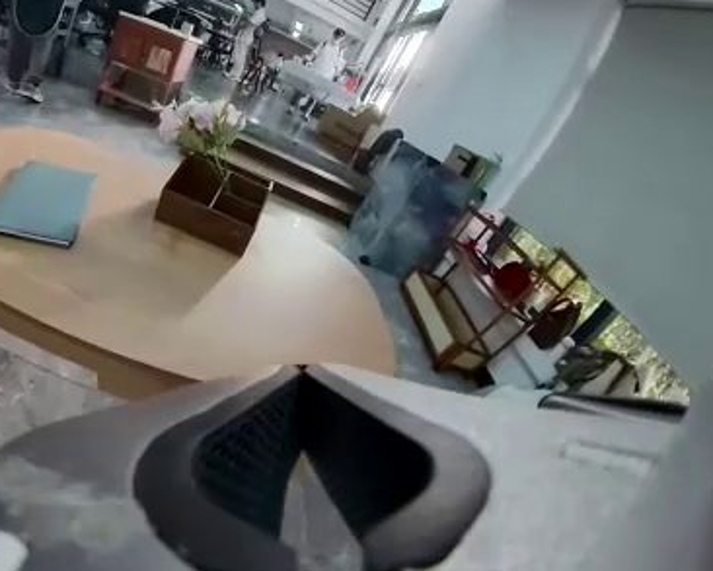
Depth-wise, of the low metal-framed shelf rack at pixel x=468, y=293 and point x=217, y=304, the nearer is point x=217, y=304.
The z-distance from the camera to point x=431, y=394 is 4 inches.
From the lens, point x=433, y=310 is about 63 inches away.
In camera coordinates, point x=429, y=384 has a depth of 54 inches.
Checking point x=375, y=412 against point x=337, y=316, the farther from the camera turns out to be point x=337, y=316.
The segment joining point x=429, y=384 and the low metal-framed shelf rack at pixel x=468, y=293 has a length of 26 inches.
